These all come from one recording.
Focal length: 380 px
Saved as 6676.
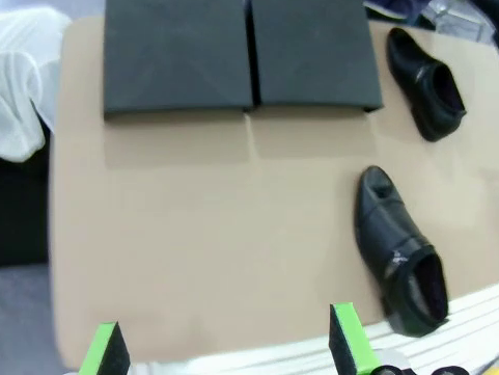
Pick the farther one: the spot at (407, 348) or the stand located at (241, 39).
spot at (407, 348)
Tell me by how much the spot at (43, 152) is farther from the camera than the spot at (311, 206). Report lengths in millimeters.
427
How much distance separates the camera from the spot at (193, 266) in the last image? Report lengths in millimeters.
503
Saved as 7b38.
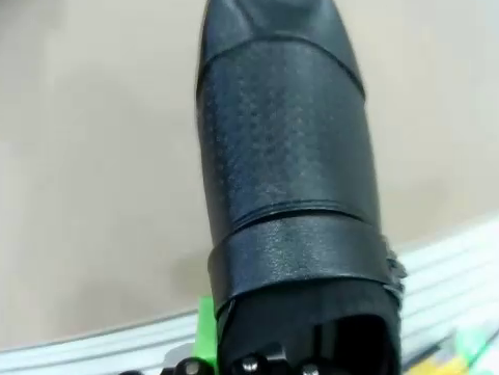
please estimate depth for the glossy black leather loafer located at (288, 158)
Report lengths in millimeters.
125
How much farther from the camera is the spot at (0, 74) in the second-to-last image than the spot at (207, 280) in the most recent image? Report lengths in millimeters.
491
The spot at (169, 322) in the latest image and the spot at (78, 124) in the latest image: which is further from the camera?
spot at (169, 322) in the latest image
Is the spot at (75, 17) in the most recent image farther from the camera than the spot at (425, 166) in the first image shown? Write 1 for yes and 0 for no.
0
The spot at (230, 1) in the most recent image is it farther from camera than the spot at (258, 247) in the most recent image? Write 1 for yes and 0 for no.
1
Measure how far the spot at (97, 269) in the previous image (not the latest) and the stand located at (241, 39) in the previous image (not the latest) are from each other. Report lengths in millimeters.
394
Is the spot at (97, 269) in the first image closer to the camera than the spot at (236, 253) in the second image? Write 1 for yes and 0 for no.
0
